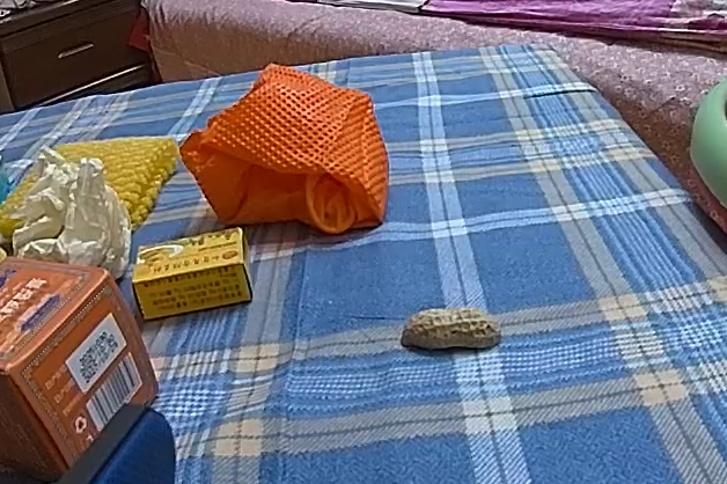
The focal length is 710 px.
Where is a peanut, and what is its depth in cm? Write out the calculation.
Location: (445, 324)
Opposite edges: (403, 330), (497, 327)
Size in pixels = sqrt((497 - 403)**2 + (330 - 327)**2) = 94 px
Real size ~ 2.8 cm
Distance from the camera = focal length * real size / size in pixels = 710 * 2.8 / 94 = 21.1 cm
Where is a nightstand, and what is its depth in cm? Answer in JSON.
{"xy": [52, 52], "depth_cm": 152.9}
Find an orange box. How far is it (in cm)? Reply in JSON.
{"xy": [39, 351], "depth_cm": 14.6}
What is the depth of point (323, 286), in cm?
24.3
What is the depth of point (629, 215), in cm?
27.2
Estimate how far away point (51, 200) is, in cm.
23.7
